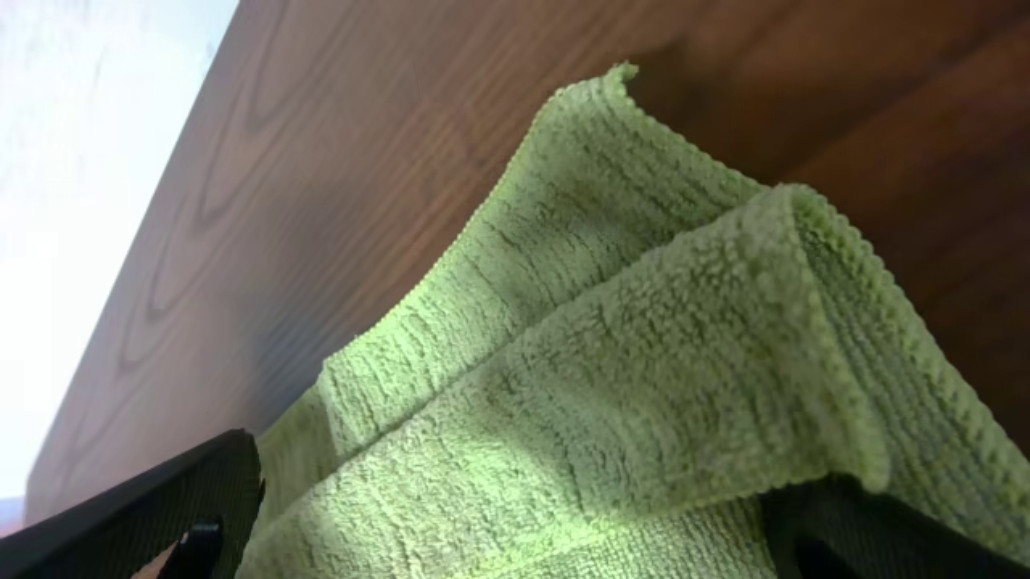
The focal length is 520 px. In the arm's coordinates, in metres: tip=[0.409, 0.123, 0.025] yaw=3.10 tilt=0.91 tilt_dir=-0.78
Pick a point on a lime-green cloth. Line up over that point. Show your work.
Lime-green cloth: pixel (655, 353)
Going straight down, the gripper lands at: (577, 462)
Offset right in the image ~ 0.020 m
Offset up in the image ~ 0.023 m
Image right, in the arm's axes = (cos(yaw), sin(yaw)) = (cos(3.10), sin(3.10)) = (-0.999, 0.042)
Image up, in the arm's axes = (-sin(yaw), cos(yaw)) = (-0.042, -0.999)
Move = offset right * image right + offset up * image up = 0.020 * (-0.999, 0.042) + 0.023 * (-0.042, -0.999) = (-0.021, -0.022) m
New position = tip + move = (0.409, 0.123) + (-0.021, -0.022) = (0.388, 0.101) m
Length of the move = sqrt((-0.021)**2 + (-0.022)**2) = 0.030 m
Lined up to begin with (within 0.02 m)? 0.030 >= 0.02, so no
